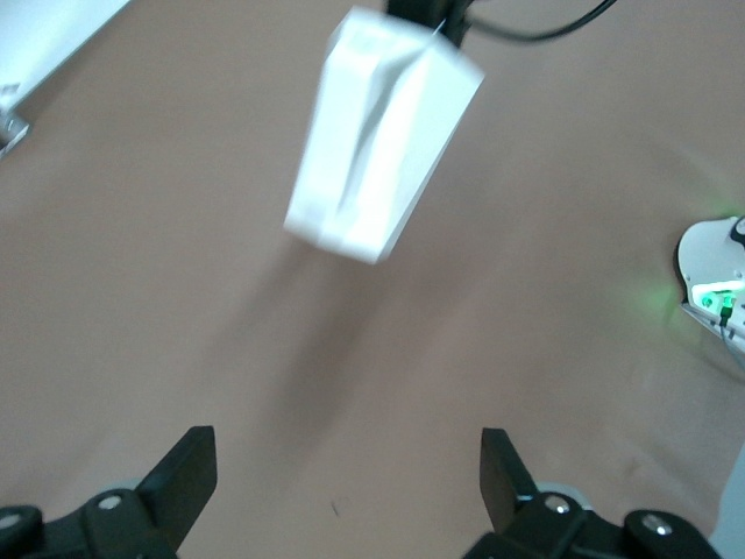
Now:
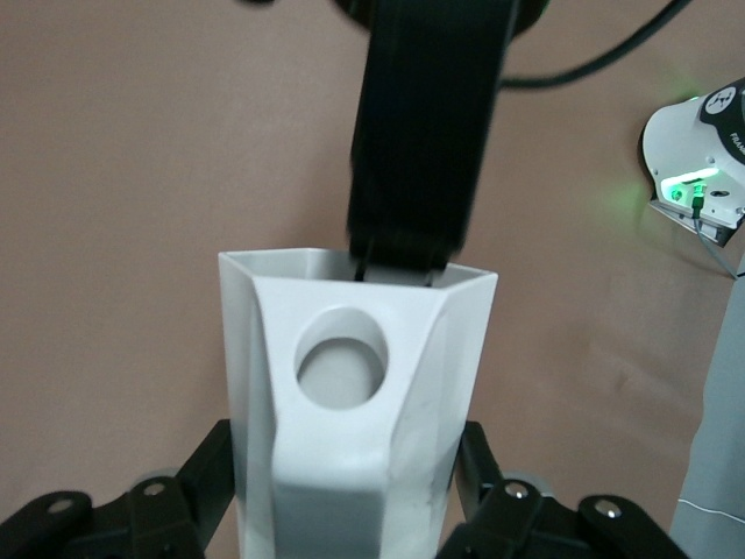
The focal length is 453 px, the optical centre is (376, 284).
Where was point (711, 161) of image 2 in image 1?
[739, 275]
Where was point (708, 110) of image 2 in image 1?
[738, 230]
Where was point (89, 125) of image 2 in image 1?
[218, 169]
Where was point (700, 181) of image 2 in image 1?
[729, 292]
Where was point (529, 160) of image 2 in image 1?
[568, 249]
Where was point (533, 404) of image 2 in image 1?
[542, 469]
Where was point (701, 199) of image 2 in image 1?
[729, 309]
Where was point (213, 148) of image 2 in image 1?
hidden
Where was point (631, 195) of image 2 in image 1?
[663, 295]
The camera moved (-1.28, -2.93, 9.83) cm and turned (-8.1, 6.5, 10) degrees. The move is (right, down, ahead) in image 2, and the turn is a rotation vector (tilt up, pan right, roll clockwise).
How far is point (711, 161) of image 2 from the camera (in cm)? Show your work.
Same point in image 1: (739, 275)
Lens distortion: small
Without the rotation = (739, 275) rotated by (8.1, -6.5, -10) degrees = (656, 158)
Shift in x = 656 − 711 = -55 px
Pixels from centre = 656 − 376 = 280 px
Depth = (focal length × move right − pixels from centre × move ahead) ÷ shift = (453 × (-1.28) − 280 × 9.83) ÷ (-55) = (-579.84 − 2752.4) ÷ (-55) = -3332.24 ÷ (-55) = 60.6 cm
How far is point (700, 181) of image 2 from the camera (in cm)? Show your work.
Same point in image 1: (729, 292)
Lens distortion: small
Without the rotation = (729, 292) rotated by (8.1, -6.5, -10) degrees = (649, 176)
Shift in x = 649 − 700 = -51 px
Pixels from centre = 649 − 376 = 273 px
Depth = (focal length × move right − pixels from centre × move ahead) ÷ shift = (453 × (-1.28) − 273 × 9.83) ÷ (-51) = (-579.84 − 2683.59) ÷ (-51) = -3263.43 ÷ (-51) = 64.0 cm
